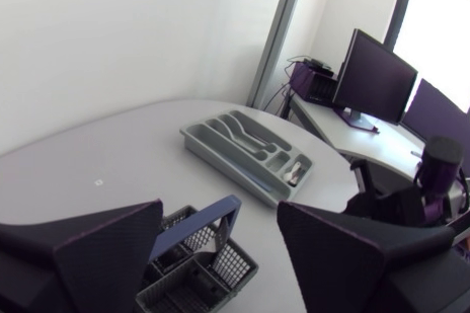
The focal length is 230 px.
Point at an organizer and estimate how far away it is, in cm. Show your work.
Pixel: (228, 140)
Endpoints: (202, 120), (298, 188)
Span in pixels = √((298 - 202)² + (188 - 120)²) = 118 px
Actual span ≈ 35.7 cm
Distance from the camera = focal length · actual span / span in pixels = 230 · 35.7 / 118 = 69.6 cm
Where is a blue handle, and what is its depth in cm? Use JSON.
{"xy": [224, 208], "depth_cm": 24.8}
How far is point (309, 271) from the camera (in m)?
0.073
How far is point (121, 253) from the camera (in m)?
0.068
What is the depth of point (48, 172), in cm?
45.8
